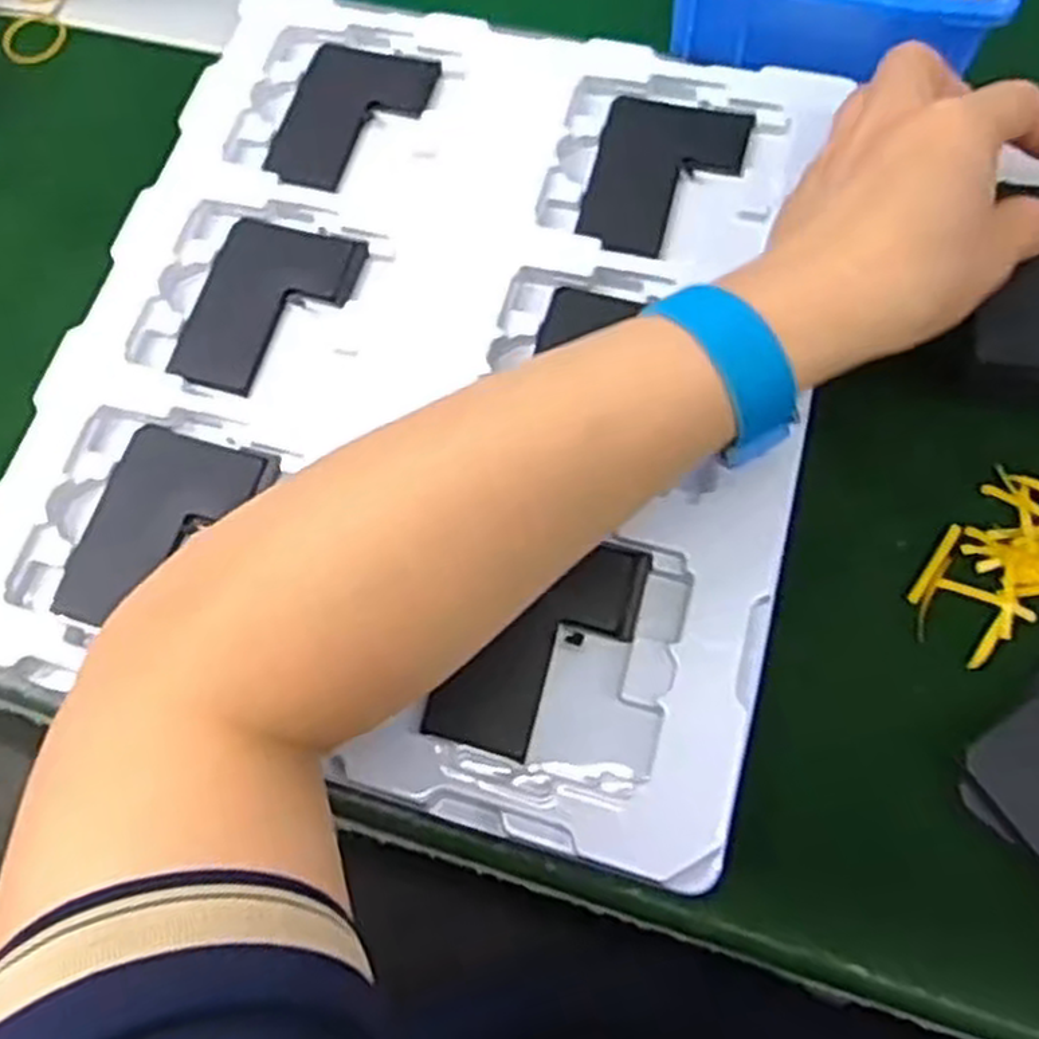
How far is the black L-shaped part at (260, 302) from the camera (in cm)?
39.3
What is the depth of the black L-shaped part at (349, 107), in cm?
43.0
